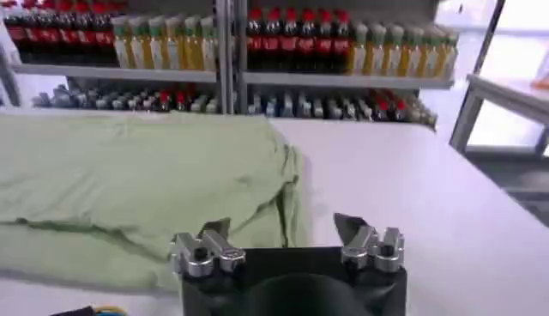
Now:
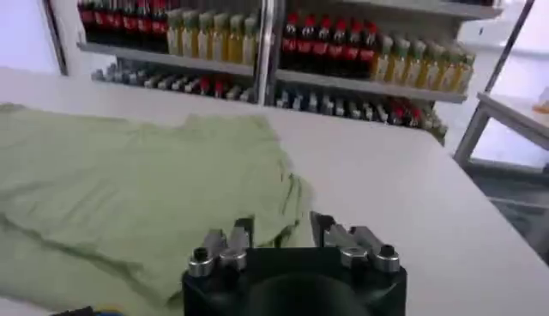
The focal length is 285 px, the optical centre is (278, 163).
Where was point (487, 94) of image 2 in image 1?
[477, 75]
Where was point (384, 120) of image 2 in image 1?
[368, 116]
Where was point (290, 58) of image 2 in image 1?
[257, 58]
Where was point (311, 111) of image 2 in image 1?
[288, 114]
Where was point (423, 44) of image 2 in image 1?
[400, 28]
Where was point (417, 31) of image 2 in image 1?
[390, 15]
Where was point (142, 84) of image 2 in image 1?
[94, 105]
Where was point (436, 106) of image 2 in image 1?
[421, 94]
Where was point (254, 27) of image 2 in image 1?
[212, 27]
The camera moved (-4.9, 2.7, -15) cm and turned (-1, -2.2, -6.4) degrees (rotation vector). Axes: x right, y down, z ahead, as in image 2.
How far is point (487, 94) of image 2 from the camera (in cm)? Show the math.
Match in image 1: (477, 75)
Lens distortion: small
Corrected for the turn = (477, 75) rotated by (1, 2.2, 6.4) degrees = (504, 91)
Disparity in x = 504 − 487 = 17 px
Pixels from centre = 504 − 278 = 226 px
Depth = (focal length × move right − pixels from centre × move ahead) / disparity = (285 × (-4.9) − 226 × (-15)) / 17 = (-1396.5 − (-3390)) / 17 = 1993.5 / 17 = 117.3 cm
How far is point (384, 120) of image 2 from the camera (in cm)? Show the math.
Match in image 1: (368, 116)
Lens distortion: small
Corrected for the turn = (368, 116) rotated by (1, 2.2, 6.4) degrees = (385, 121)
Disparity in x = 385 − 384 = 1 px, too small to triangulate
Estimated depth ≈ 138.6 cm
